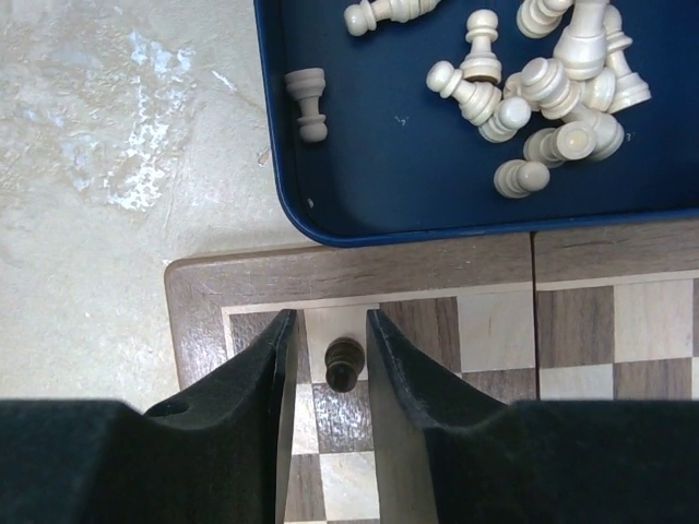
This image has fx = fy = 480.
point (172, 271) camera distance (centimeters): 18.6
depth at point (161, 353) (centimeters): 21.6
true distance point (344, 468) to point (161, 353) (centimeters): 9.8
